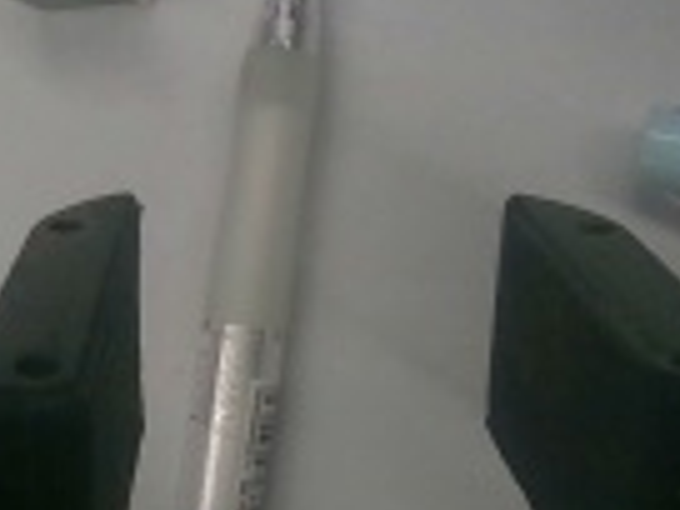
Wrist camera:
Along the camera's viewing axis, the spot at pixel [217, 352] is 16 cm out.
The direct distance between the spot at pixel [267, 112] and the spot at pixel [127, 372] works out to 7 cm.
As the crow flies, the spot at pixel [452, 467] to the spot at pixel [142, 62] is 7 cm.
The spot at pixel [452, 467] is at a depth of 15 cm.
